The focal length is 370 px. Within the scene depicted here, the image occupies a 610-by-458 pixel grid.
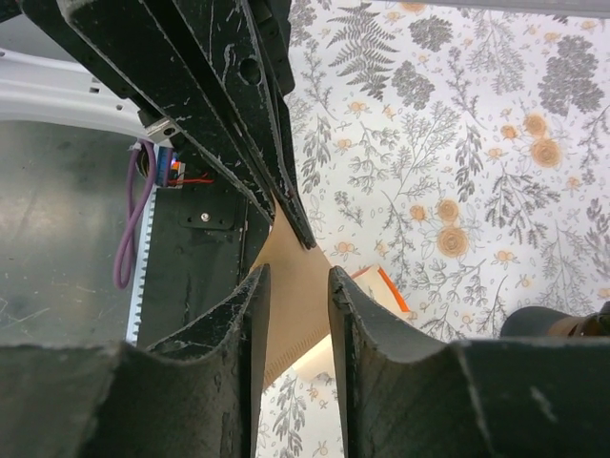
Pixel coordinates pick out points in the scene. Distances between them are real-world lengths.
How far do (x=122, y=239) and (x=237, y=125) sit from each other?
0.370 m

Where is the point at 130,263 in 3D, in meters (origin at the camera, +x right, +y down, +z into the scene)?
(-0.213, 0.041, 0.457)

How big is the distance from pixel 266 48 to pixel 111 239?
38.9 cm

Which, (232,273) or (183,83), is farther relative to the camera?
(232,273)

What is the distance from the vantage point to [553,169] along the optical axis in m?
0.492

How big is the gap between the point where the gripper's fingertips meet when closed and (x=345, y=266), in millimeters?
321

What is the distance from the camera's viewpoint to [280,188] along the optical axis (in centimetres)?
15.4

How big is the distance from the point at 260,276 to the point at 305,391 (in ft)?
1.151

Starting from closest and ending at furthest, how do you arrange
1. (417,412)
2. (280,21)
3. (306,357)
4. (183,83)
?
(417,412) → (183,83) → (280,21) → (306,357)

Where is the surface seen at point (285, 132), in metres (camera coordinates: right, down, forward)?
(-0.009, -0.049, 0.188)

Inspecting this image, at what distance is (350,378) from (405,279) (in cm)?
38.4

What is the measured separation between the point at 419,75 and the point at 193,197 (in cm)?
35.0

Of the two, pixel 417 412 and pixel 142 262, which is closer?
pixel 417 412

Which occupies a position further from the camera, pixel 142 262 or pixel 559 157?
pixel 559 157

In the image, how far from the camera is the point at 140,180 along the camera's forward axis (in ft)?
1.579

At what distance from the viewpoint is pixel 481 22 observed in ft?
1.753

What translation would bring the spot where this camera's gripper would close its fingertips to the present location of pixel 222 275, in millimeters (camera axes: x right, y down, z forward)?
(-97, 38, 309)

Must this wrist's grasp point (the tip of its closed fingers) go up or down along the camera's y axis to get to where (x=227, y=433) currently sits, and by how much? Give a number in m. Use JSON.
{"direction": "down", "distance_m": 0.022}

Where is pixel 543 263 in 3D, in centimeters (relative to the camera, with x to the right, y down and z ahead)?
(30.4, 4.2, 46.7)

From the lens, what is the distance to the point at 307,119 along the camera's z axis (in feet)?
1.648

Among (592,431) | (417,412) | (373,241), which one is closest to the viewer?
(592,431)

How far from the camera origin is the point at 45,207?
0.472 meters

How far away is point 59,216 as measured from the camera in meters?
0.470

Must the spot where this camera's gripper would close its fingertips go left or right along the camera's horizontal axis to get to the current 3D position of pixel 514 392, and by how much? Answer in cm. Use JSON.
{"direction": "right", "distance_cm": 2.0}

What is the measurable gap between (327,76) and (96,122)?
0.990ft

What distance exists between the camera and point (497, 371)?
0.033 meters

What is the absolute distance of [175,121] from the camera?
5.24 inches
